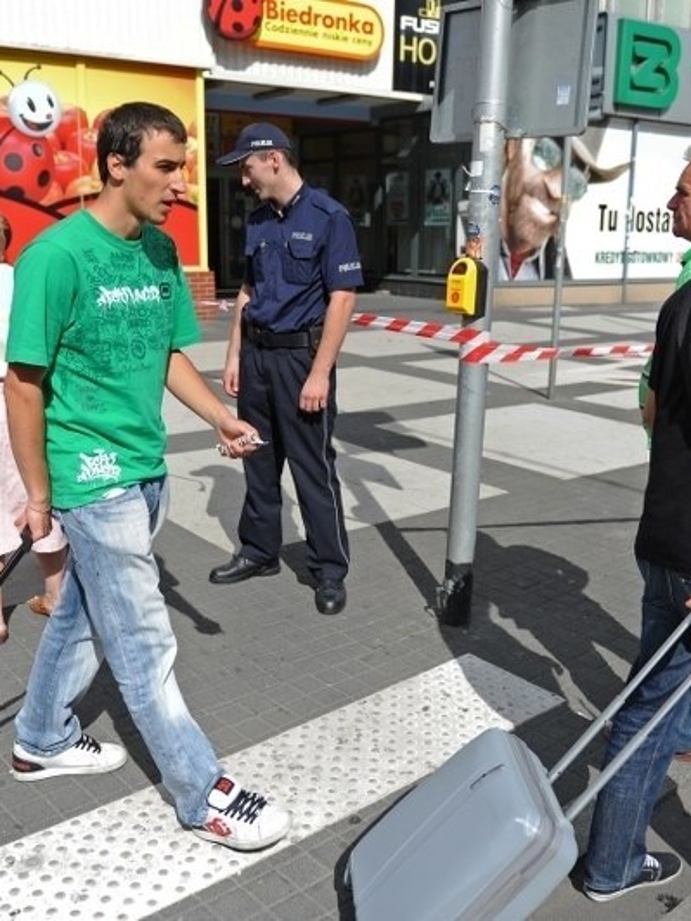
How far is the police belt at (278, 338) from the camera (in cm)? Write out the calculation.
Opposite edges: (243, 336), (321, 337)
Real size ≈ 35.3 cm
Size in the image = √((321 − 243)² + (337 − 336)²) = 78 px
Focal length ≈ 1020 px
Depth = focal length × real size ÷ size in the image = 1020 × 35.3 ÷ 78 = 461.6 cm
